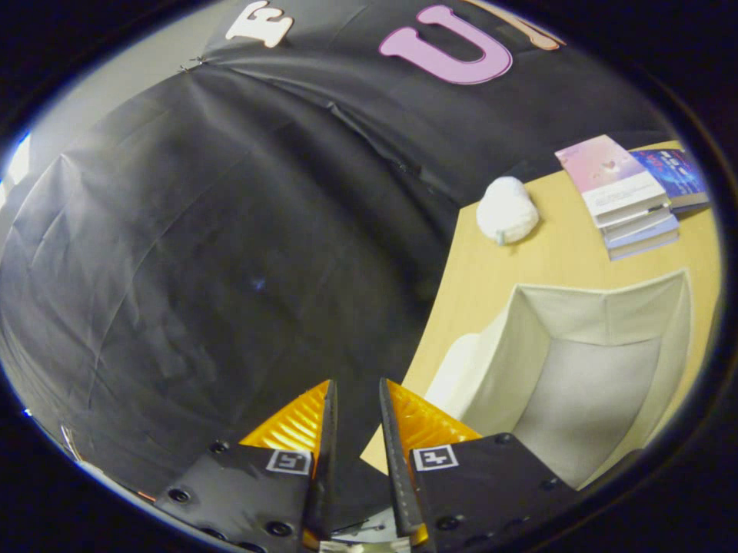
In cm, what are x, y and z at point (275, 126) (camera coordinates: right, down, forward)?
(-26.5, -50.8, 57.4)

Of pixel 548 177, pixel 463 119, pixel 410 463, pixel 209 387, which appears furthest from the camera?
pixel 463 119

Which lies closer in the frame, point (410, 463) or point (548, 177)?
point (410, 463)

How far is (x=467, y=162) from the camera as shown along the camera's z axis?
676 mm

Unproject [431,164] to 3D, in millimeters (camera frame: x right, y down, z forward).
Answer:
(210, -426, 744)

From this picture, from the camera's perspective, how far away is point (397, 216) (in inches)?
29.48

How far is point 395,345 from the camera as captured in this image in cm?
65.7

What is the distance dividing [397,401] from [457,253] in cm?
57.6

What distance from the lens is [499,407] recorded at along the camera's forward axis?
18.8 centimetres

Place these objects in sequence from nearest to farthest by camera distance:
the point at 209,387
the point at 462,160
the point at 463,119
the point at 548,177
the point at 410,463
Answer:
the point at 410,463, the point at 209,387, the point at 548,177, the point at 463,119, the point at 462,160

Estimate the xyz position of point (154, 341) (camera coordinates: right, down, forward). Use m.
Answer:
(-0.443, 0.149, 0.364)

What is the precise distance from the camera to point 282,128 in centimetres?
58.5

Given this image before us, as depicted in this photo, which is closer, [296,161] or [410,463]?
[410,463]

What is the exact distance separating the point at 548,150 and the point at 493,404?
743mm

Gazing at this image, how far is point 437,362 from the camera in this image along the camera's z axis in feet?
1.56

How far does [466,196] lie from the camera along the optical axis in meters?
0.80

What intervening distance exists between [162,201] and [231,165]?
0.657ft

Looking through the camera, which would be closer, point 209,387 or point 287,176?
point 209,387

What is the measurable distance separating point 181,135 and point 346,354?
2.664 ft

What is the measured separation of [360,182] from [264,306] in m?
0.48

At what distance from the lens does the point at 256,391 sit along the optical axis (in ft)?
1.50

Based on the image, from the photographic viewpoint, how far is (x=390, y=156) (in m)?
0.75

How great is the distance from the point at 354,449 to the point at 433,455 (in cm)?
65.9
